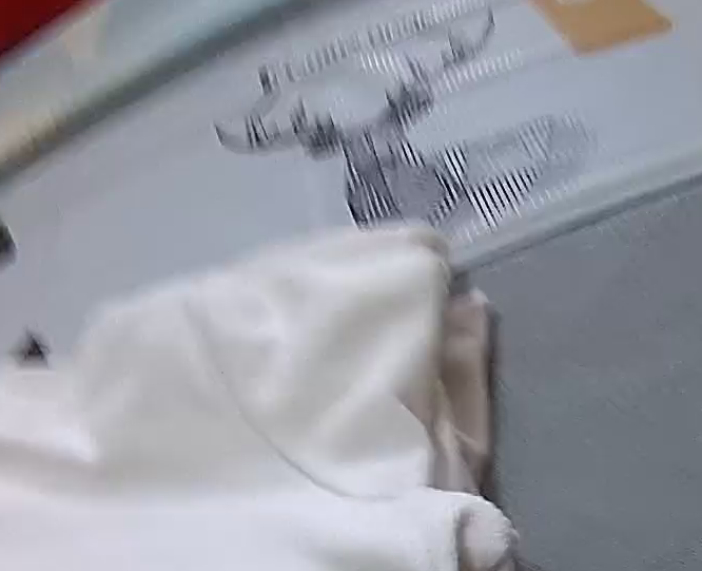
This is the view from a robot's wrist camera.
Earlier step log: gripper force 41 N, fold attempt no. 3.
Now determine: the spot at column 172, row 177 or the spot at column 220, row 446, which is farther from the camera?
The spot at column 172, row 177.

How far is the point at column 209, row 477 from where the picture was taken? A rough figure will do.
221 millimetres.

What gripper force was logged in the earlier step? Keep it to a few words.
41 N

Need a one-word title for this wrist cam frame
Fabric

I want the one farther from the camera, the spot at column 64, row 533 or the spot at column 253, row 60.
The spot at column 253, row 60.

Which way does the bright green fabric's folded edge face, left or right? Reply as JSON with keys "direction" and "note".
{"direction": "right", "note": "the fabric is white, not bright green"}

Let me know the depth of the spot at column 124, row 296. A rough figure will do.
437 millimetres.

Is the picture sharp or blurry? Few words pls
Blurry, soft detail

